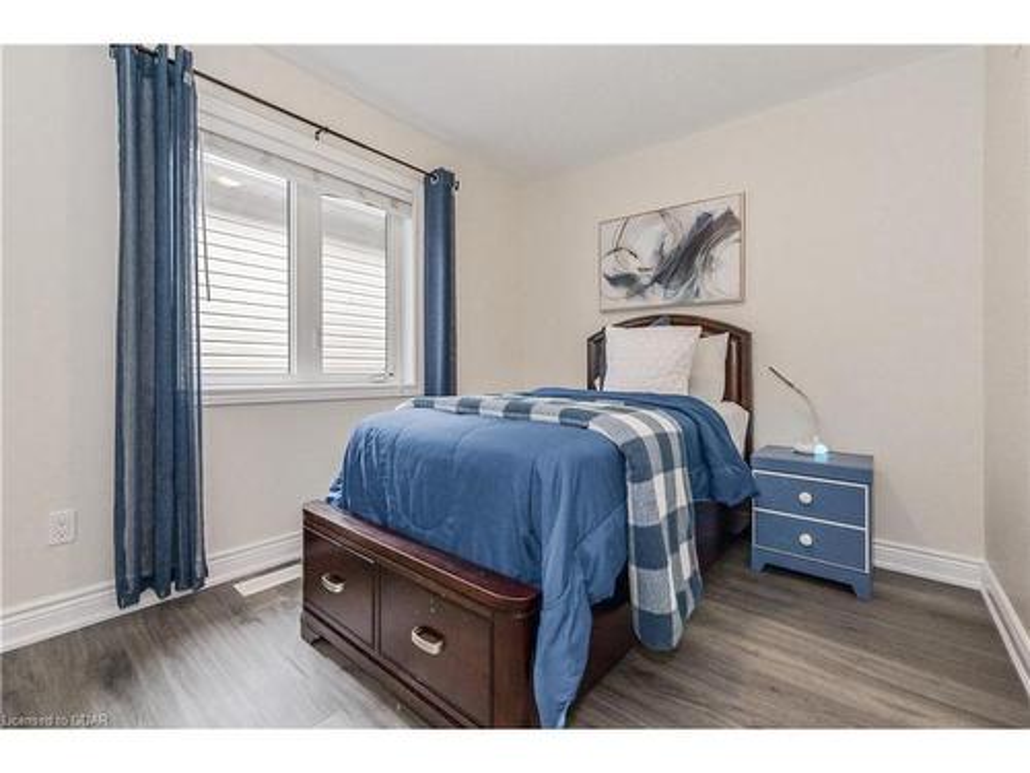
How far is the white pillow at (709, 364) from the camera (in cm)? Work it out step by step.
Edge pixels: (711, 333), (706, 402)
True size ≈ 37.4 cm
Apparent size = √((711 - 706)² + (402 - 333)²) = 69 px
Focal length ≈ 470 px
Distance from the camera = focal length · true size / apparent size = 470 · 37.4 / 69 = 254.8 cm
